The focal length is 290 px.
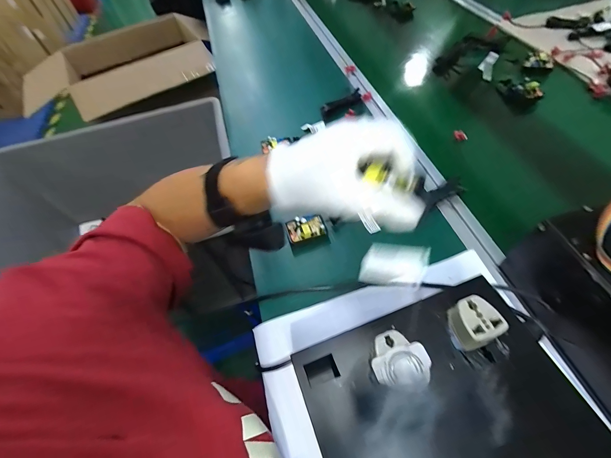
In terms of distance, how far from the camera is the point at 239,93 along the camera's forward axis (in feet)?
4.212

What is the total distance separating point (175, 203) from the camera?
12.15 inches

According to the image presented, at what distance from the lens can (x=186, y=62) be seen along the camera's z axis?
1.100 metres

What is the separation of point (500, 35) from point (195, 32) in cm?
111.9

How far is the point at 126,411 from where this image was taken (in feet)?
0.631

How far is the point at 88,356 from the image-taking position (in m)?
0.193

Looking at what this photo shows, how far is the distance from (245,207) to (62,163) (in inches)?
26.53

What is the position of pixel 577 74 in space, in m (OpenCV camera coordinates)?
(0.575, -0.326, 0.614)

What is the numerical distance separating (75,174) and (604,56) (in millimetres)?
1234

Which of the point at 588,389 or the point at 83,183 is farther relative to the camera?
the point at 83,183

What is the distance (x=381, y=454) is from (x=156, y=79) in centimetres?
140.0

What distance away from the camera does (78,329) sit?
7.76 inches

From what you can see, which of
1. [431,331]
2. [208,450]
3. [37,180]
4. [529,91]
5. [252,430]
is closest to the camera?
[208,450]

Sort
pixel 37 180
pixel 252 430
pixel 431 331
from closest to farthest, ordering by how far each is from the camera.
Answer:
pixel 252 430, pixel 431 331, pixel 37 180

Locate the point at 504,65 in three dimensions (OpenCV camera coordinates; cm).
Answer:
(45.4, -37.4, 66.3)

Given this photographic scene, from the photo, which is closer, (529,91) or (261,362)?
(261,362)

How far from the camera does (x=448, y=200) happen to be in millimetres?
451

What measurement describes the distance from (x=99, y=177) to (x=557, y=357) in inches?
36.72

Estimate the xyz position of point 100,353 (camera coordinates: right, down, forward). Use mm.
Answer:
(-141, 85, 199)

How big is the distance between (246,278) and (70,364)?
0.939 ft

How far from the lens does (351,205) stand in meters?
0.221

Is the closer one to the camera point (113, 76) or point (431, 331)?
point (431, 331)

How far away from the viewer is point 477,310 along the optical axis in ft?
0.882
